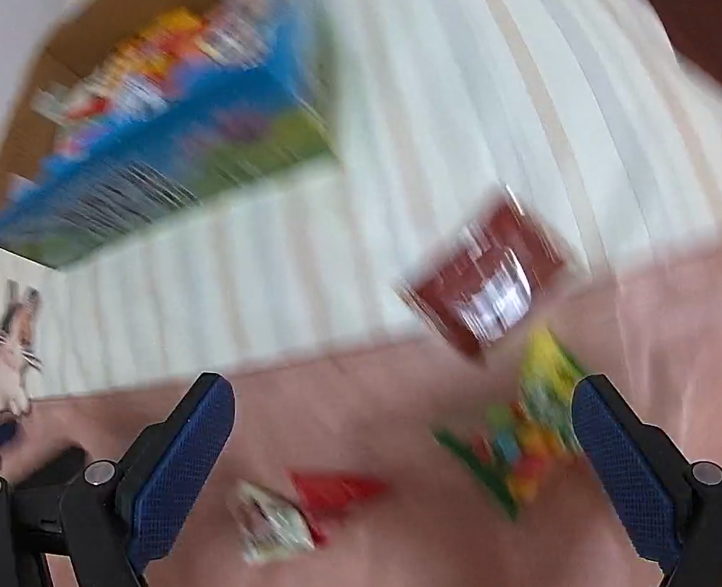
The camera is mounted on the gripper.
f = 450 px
How far from the camera would you say the spot at pixel (225, 468) is, in meters? 0.307
Straight-line distance, the spot at pixel (436, 246) to the spot at pixel (462, 216), in meters? 0.025
Note to self: check how much farther the spot at pixel (587, 96) is from the camera than the spot at pixel (109, 553). Measure in meters. 0.196
Depth of the spot at pixel (462, 216) from the viewer, in meters? 0.267
The spot at pixel (225, 468) and the spot at pixel (262, 287): distance, in meters? 0.139
